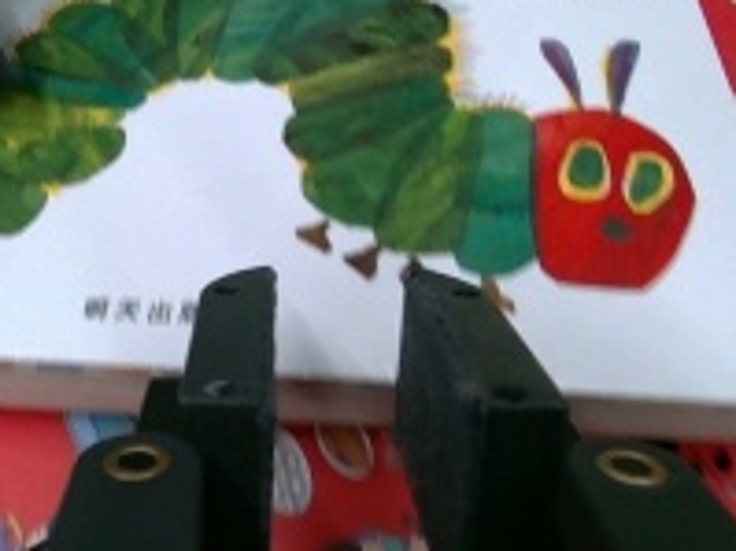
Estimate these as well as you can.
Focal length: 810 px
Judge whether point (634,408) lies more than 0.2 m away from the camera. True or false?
false
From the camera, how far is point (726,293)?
The estimated depth of point (726,293) from the camera is 0.133 m.
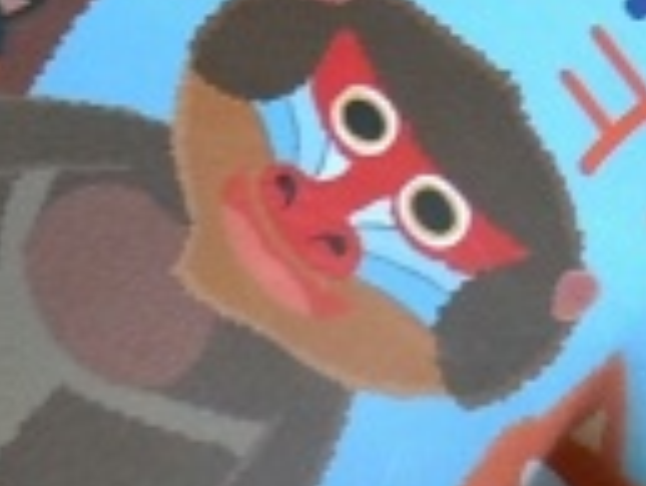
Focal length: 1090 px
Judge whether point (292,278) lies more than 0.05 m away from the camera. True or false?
true
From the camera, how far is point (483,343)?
The estimated depth of point (483,343) from the camera is 0.097 m.
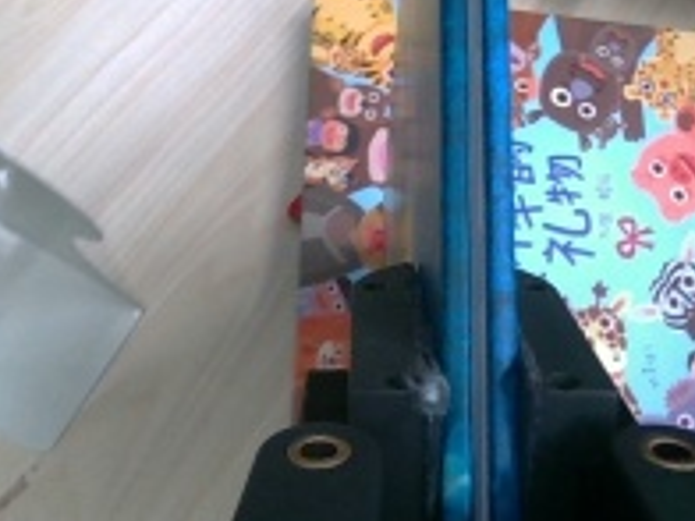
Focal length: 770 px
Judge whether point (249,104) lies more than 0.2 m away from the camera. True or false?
true
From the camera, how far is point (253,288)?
The estimated depth of point (253,288) from the camera is 0.405 m.
